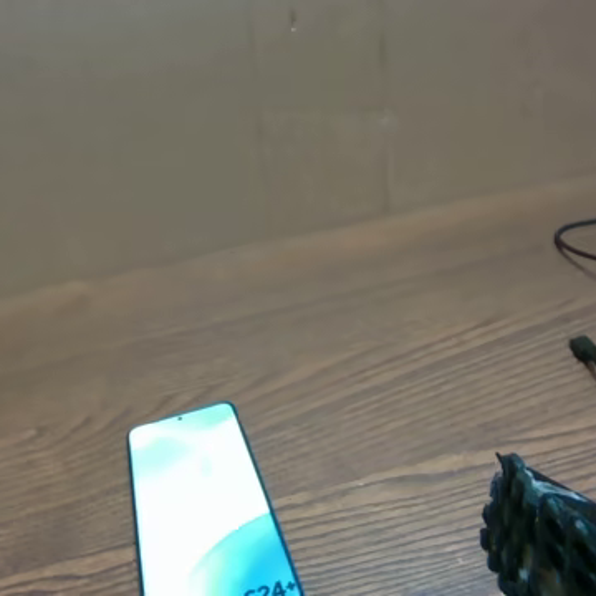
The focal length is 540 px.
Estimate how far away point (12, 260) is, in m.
0.591
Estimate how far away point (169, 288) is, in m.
0.561
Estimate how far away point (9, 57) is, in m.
0.509
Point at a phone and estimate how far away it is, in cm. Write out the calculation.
Pixel: (211, 543)
Opposite edges: (135, 511), (267, 498)
Size in the image = √((267 - 135)² + (511 - 498)²) = 133 px
True size ≈ 7.5 cm
Depth = focal length · true size / size in the image = 540 · 7.5 / 133 = 30.5 cm
